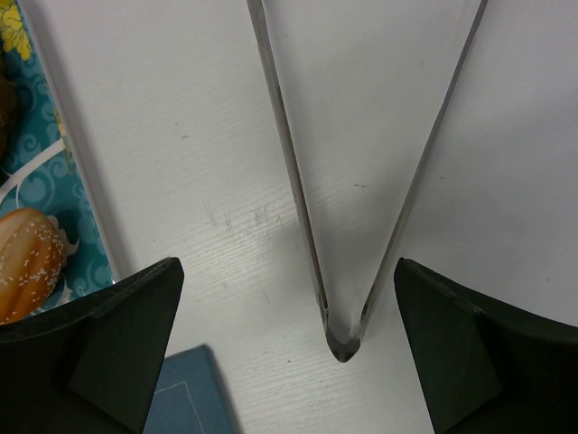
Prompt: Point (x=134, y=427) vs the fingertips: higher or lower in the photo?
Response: lower

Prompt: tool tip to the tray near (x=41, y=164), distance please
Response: 21.5 cm

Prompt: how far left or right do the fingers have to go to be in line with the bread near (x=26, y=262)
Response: left by 15.9 cm

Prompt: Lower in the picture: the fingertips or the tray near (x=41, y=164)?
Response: the fingertips

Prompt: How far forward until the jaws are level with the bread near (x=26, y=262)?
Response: 3.7 cm

